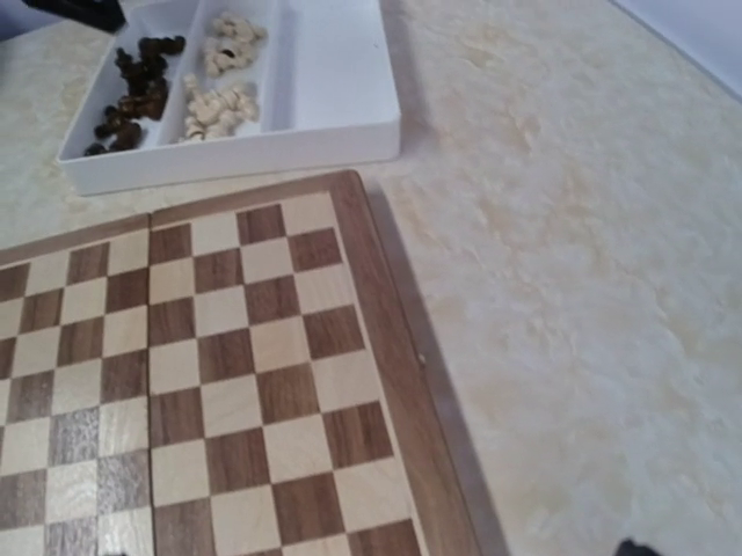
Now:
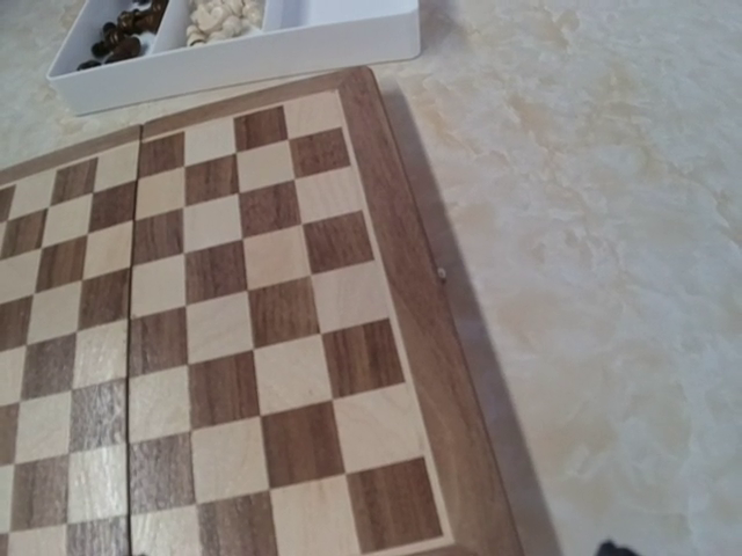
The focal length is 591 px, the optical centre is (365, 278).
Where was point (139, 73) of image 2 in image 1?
[144, 163]
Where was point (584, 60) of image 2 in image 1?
[544, 165]
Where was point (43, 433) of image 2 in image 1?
[71, 497]
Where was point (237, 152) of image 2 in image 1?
[240, 245]
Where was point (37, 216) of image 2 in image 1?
[54, 294]
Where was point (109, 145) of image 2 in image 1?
[120, 231]
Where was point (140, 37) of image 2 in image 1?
[140, 122]
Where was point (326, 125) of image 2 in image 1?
[319, 224]
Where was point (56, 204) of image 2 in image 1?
[71, 284]
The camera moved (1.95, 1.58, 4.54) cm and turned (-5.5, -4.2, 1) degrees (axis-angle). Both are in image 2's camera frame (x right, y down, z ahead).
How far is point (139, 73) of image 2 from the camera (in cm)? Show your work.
In image 1: (144, 163)
Lens distortion: too large to triangulate
Estimated depth: about 37.7 cm
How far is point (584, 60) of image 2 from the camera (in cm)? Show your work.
In image 1: (544, 165)
Lens distortion: too large to triangulate
Estimated depth: about 35.9 cm
